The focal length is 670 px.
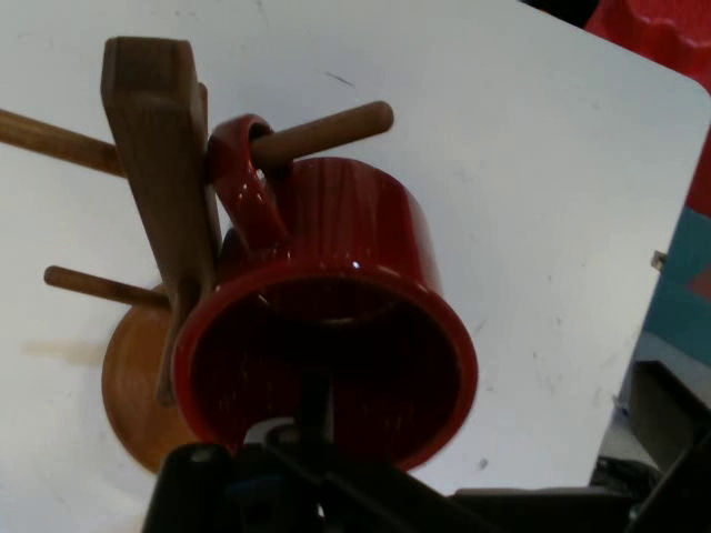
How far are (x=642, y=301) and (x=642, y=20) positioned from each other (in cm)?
35.6

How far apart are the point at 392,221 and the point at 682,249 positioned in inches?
32.90

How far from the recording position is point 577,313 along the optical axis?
509 millimetres

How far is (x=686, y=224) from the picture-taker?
89.7 centimetres

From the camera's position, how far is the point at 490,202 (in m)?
0.542

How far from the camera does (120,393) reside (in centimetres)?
43.6

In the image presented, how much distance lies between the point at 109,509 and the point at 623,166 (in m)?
0.468

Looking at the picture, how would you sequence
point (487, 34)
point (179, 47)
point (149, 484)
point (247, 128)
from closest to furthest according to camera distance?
point (179, 47), point (247, 128), point (149, 484), point (487, 34)

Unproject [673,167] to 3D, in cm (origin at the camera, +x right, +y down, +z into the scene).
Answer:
(26.7, -8.3, 57.1)

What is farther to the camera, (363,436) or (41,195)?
(41,195)

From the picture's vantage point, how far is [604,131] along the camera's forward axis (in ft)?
1.903

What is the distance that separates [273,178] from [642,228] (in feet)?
1.336

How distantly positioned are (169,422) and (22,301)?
0.466 feet

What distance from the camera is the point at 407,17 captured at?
0.613 meters

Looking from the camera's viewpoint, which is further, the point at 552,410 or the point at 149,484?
the point at 552,410

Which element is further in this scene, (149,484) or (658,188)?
(658,188)

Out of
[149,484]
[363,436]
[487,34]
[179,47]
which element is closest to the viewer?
[179,47]

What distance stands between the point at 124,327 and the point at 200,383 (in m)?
0.248

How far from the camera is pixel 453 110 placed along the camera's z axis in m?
0.575

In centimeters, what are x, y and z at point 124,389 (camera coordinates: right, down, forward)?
(-14.9, 8.0, 43.7)

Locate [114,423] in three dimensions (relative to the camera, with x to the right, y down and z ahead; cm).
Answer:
(-15.2, 10.0, 42.7)

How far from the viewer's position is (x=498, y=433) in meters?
0.467

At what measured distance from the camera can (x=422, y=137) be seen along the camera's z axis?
1.842 feet
